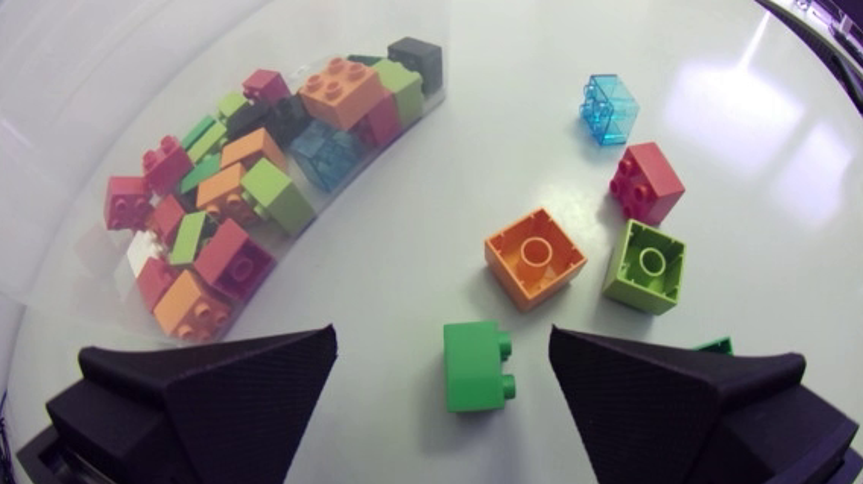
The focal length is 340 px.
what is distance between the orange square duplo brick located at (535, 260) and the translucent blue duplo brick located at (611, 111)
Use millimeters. 97 mm.
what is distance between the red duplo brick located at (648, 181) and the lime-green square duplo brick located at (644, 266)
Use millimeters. 40 mm.
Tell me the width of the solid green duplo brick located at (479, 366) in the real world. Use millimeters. 20 mm.
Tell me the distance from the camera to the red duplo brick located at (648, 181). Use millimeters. 138 mm.
